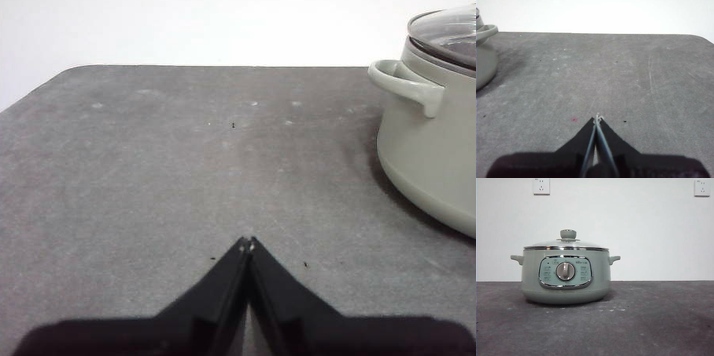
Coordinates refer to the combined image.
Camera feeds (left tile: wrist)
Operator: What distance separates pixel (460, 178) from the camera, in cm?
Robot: approximately 26.0 cm
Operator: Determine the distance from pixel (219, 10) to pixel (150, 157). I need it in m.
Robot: approximately 0.389 m
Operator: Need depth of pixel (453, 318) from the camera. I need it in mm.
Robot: approximately 234 mm
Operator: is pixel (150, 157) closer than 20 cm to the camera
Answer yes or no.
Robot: no
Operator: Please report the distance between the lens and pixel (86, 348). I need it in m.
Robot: approximately 0.052 m
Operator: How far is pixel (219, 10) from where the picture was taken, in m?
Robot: approximately 0.666 m
